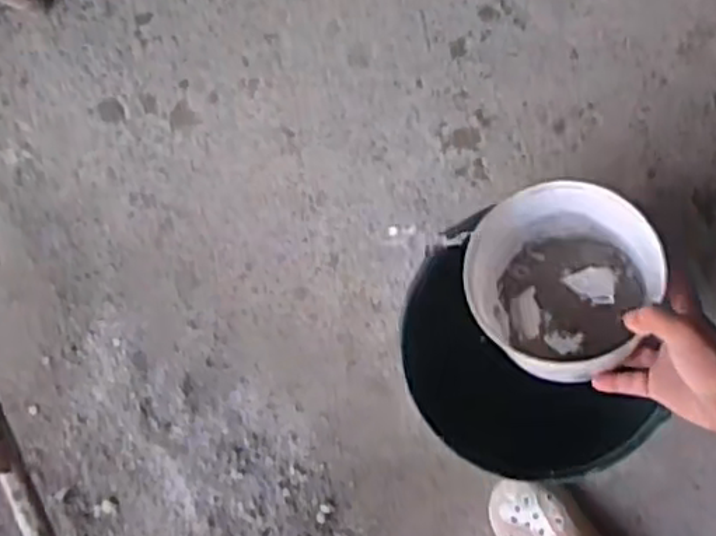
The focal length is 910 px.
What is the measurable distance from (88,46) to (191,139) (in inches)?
8.06

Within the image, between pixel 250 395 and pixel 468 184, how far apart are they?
44.7 centimetres

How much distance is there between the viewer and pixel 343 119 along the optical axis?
1.314 meters

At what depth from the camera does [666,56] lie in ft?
4.042

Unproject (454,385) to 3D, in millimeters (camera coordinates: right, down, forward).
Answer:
(106, 129, 987)

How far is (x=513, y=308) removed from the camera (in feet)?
2.741

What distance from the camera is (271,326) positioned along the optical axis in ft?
4.431

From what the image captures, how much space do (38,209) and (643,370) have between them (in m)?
0.965

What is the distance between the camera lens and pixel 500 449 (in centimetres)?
99.2

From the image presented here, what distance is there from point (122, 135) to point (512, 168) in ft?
1.878

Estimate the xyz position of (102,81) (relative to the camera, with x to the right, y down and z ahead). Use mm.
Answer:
(-371, -272, 1374)

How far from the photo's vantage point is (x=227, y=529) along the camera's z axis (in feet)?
4.353

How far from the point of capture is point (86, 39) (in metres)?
1.377

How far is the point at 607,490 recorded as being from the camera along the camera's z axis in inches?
50.56

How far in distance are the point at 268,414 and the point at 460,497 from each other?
307 mm

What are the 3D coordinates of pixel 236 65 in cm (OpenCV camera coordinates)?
(-17.4, -29.2, 133.8)

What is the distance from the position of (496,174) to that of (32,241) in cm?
69.3

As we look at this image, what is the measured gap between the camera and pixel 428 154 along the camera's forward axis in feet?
4.264
